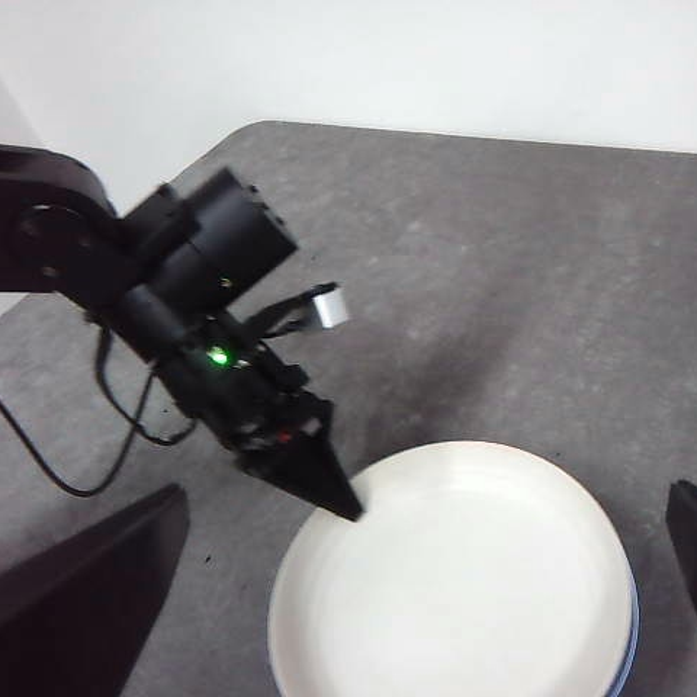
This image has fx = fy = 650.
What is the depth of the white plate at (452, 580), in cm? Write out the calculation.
Actual size ≈ 21.0 cm
Edge pixels: (279, 569), (630, 569)
Apparent size = 630 - 279 = 351 px
Depth = focal length * actual size / apparent size = 650 * 21.0 / 351 = 38.9 cm
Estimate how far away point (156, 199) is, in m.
0.345
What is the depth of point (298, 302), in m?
0.383
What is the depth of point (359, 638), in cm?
39.7
